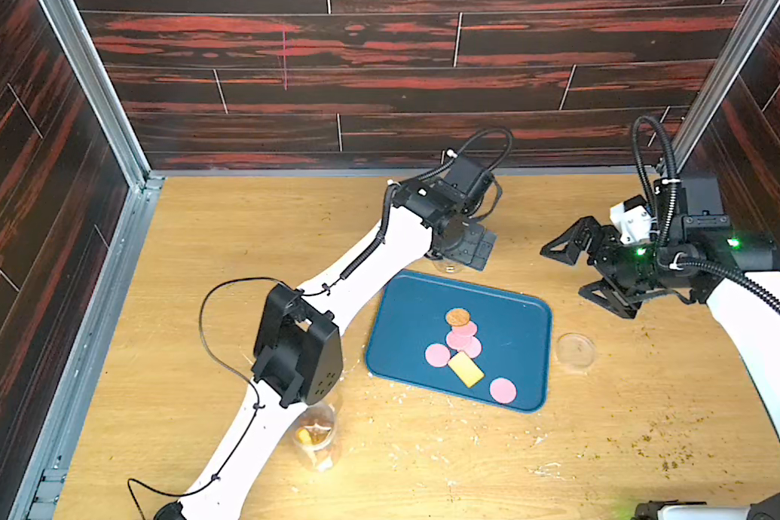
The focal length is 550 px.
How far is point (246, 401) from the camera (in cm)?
64.4
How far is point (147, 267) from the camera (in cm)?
107.5
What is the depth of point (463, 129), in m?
1.156
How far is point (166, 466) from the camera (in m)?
0.831
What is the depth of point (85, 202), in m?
1.044
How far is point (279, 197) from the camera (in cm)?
118.9
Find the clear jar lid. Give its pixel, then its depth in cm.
(576, 353), 95.6 cm
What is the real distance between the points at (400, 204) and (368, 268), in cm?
10.7
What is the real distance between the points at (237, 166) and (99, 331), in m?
0.456
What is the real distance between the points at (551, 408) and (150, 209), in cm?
89.1
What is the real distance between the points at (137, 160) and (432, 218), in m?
0.796
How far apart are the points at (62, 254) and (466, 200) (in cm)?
72.0
